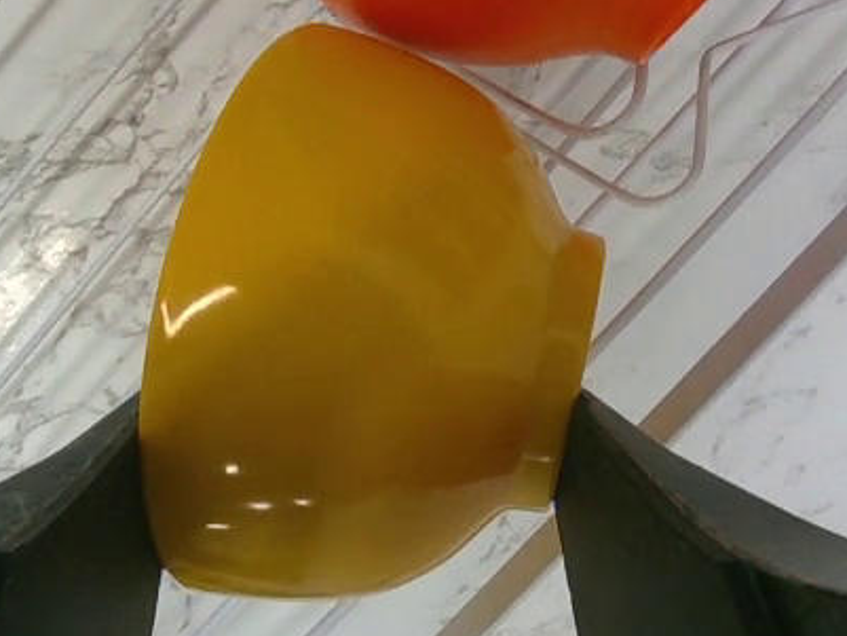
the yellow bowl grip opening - 6.5 centimetres
